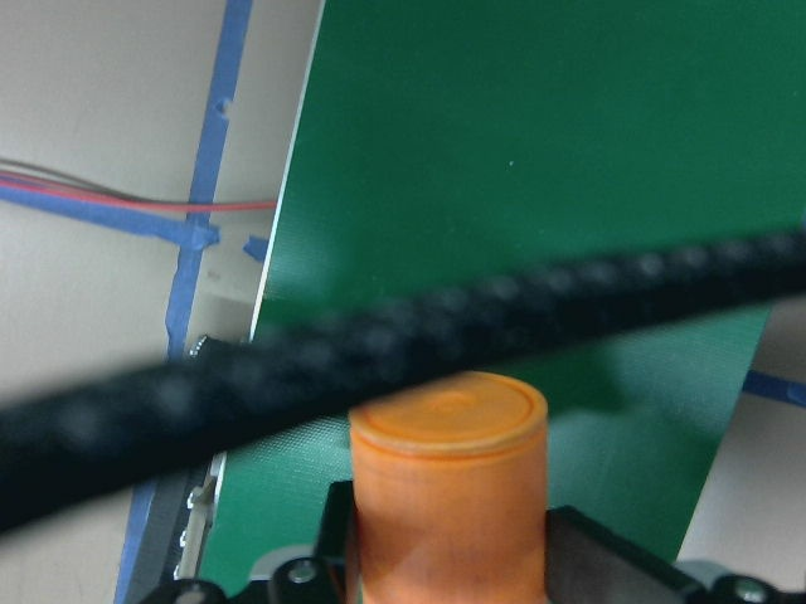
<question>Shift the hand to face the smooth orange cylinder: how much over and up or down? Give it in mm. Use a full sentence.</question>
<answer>The sideways and vertical offset from the gripper's axis to the smooth orange cylinder is 3 mm to the left and 26 mm up.</answer>
